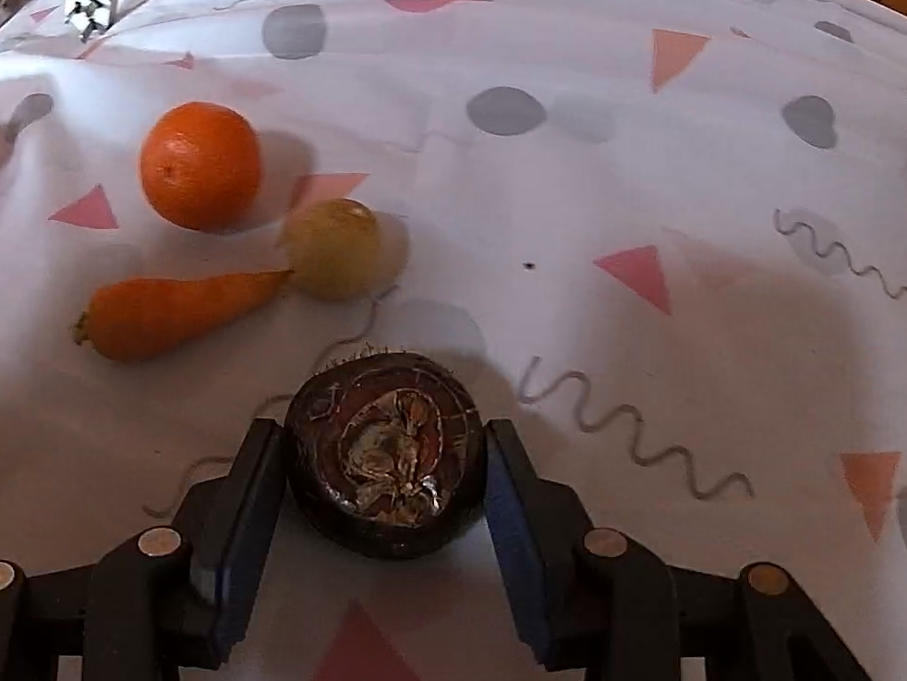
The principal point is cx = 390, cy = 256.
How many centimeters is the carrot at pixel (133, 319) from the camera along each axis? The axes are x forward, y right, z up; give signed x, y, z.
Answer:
(13.5, -6.2, -0.9)
